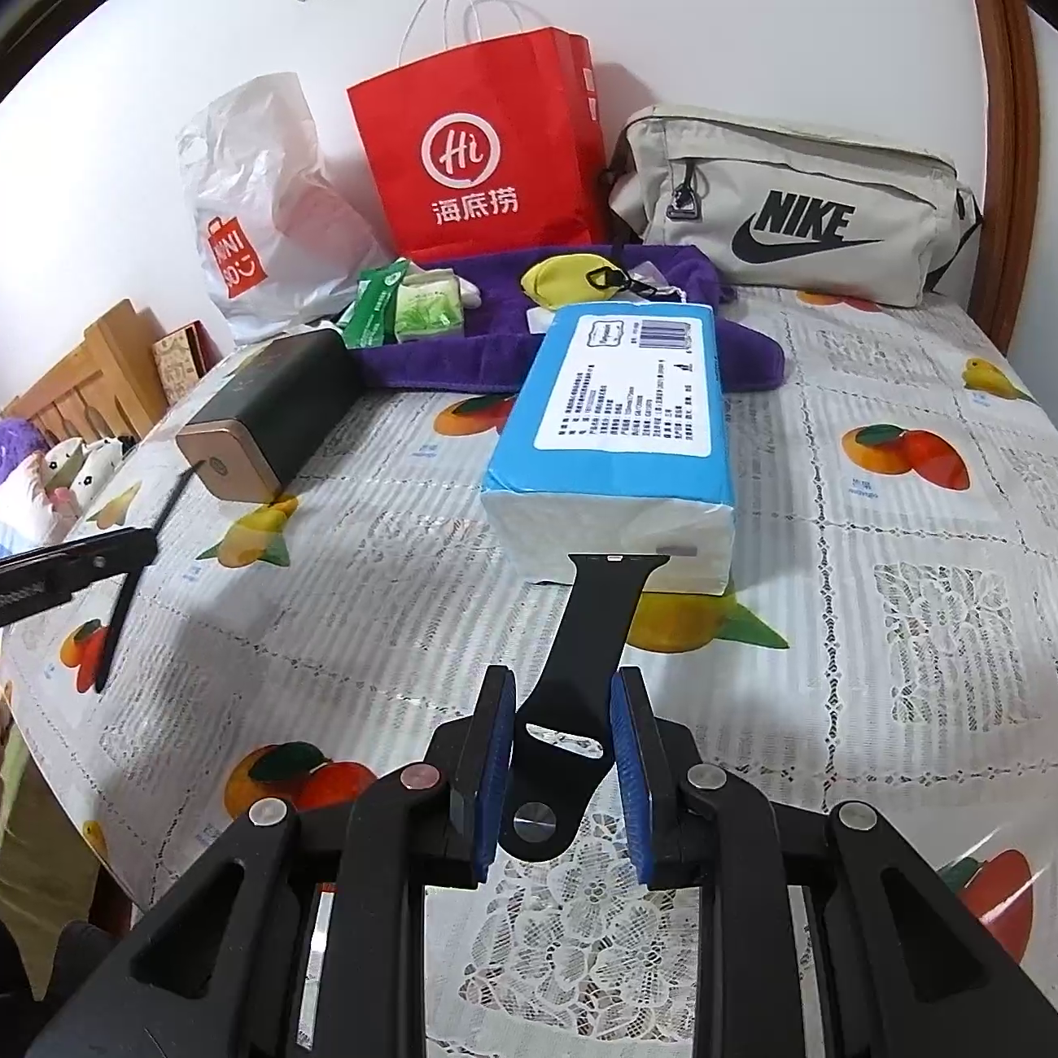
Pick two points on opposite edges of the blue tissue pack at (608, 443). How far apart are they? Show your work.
Physical size: about 8.5 cm
Edge pixels: (500, 438), (728, 450)
Size in the image = sqrt((728 - 500)^2 + (450 - 438)^2) = 228 px
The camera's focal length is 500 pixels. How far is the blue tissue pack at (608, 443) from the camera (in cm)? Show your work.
Depth = focal length * physical size / size in the image = 500 * 8.5 / 228 = 18.6 cm
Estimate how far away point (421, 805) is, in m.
0.069
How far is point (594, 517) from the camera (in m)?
0.172
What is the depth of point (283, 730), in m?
0.181
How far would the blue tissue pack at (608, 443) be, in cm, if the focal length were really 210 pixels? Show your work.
Depth = focal length * physical size / size in the image = 210 * 8.5 / 228 = 7.8 cm
